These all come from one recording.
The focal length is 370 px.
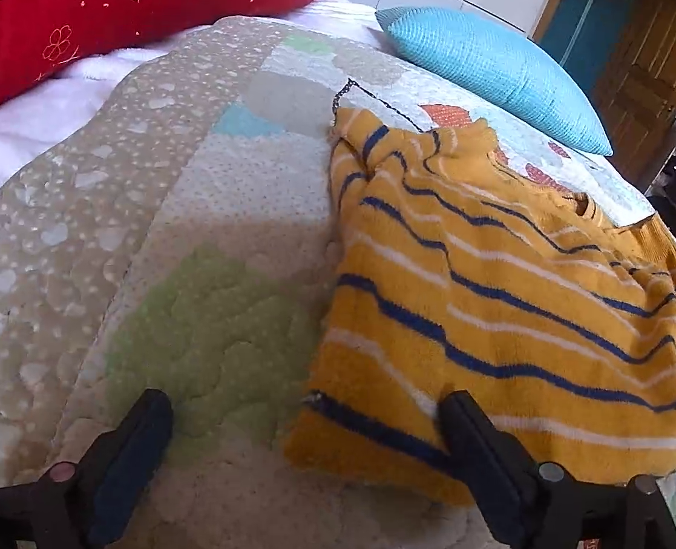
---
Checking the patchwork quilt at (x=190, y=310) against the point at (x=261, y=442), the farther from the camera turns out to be the patchwork quilt at (x=190, y=310).
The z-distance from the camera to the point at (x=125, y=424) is 3.1 inches.
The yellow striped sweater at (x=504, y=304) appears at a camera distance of 5.8 inches.
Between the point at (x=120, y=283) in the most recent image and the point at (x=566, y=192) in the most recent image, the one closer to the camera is the point at (x=120, y=283) in the most recent image.
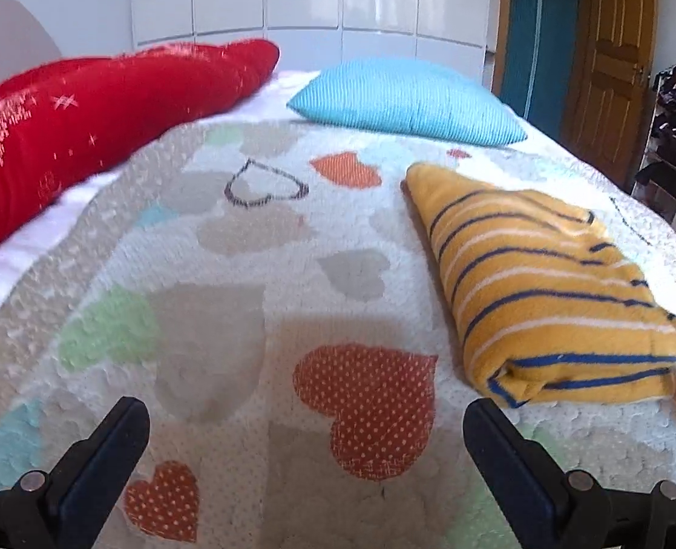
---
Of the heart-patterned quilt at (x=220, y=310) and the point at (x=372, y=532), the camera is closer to the point at (x=372, y=532).
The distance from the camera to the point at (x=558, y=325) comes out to 6.7 inches.
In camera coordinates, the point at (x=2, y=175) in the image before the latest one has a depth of 5.3 inches.
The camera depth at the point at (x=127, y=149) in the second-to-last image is 6.8 inches.
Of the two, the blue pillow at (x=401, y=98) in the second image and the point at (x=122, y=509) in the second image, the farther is the blue pillow at (x=401, y=98) in the second image.
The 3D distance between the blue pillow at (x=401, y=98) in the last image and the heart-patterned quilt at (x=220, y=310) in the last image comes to 19.7 inches.
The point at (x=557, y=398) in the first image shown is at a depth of 4.6 inches.
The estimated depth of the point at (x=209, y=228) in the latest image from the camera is 13.9 inches.
